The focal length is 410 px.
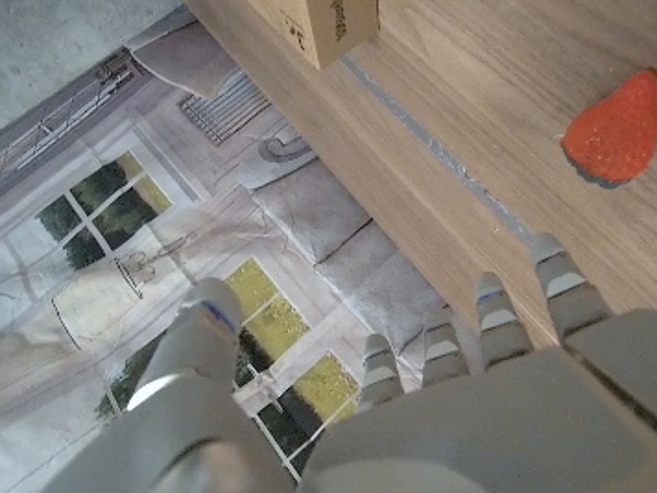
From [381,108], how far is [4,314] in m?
0.67

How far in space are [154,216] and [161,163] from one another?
103mm

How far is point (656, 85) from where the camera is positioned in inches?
7.11

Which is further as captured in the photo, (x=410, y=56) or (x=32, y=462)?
(x=32, y=462)

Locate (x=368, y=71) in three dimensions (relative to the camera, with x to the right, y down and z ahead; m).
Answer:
(0.043, -0.161, 0.424)

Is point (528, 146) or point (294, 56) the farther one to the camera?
point (294, 56)

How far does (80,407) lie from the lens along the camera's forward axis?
23.01 inches

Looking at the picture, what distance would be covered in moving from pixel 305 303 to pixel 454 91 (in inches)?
15.27

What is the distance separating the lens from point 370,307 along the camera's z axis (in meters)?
0.61

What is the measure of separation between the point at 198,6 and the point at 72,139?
33.2cm

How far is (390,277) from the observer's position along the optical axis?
0.63 m

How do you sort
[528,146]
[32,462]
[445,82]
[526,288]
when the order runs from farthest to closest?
[32,462] > [526,288] > [445,82] > [528,146]

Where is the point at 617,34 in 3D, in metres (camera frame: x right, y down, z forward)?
(0.143, -0.096, 0.191)

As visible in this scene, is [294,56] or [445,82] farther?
[294,56]

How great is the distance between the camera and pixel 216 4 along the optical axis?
736 mm

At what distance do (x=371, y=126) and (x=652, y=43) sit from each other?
0.33m

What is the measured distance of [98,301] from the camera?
691mm

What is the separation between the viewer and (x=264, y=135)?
2.637 feet

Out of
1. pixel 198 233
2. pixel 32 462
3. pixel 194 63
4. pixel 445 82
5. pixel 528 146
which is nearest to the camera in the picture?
pixel 528 146

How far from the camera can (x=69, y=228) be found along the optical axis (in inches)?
31.45

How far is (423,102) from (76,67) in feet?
3.02

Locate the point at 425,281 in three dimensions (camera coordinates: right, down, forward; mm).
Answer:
(153, 51, 620)

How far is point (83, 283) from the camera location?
0.72m
